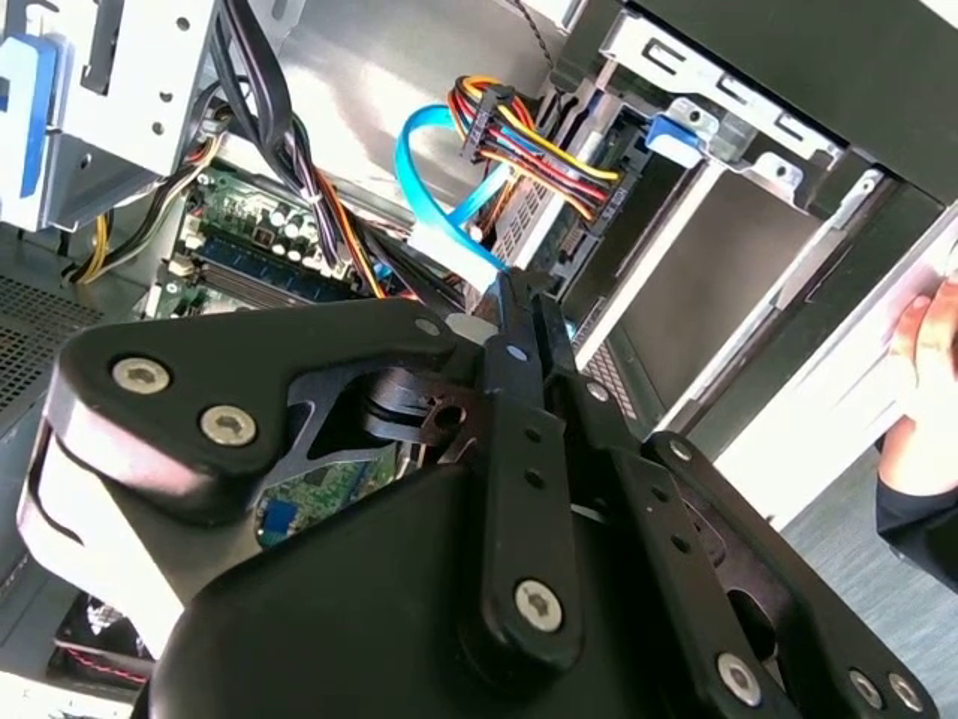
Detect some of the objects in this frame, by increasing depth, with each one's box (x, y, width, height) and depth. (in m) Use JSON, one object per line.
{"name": "blue flat cable", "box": [395, 105, 115, 166], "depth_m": 0.169}
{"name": "multicolored wire bundle", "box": [448, 76, 172, 144], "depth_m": 0.185}
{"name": "black cable bundle", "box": [211, 0, 132, 262], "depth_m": 0.250}
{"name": "multicolored wire bundle", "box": [293, 115, 95, 183], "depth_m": 0.283}
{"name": "black cable bundle", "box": [362, 226, 102, 92], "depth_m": 0.295}
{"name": "multicolored wire bundle", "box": [64, 135, 159, 150], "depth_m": 0.323}
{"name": "green circuit board", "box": [198, 166, 152, 113], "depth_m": 0.333}
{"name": "green circuit board", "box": [153, 279, 97, 40], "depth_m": 0.360}
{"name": "green circuit board", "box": [256, 446, 141, 101], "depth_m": 0.448}

